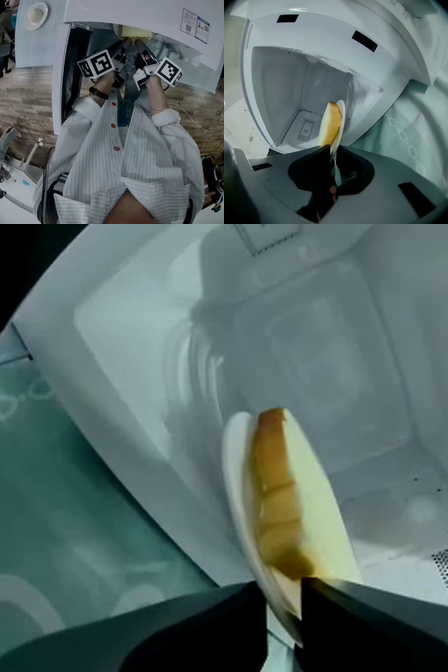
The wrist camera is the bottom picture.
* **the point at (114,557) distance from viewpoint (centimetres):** 12
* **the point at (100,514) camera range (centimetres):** 12
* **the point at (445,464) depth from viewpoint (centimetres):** 24
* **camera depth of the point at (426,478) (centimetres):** 25
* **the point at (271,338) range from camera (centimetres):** 31
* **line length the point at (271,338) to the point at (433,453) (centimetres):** 26
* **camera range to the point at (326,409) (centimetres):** 34
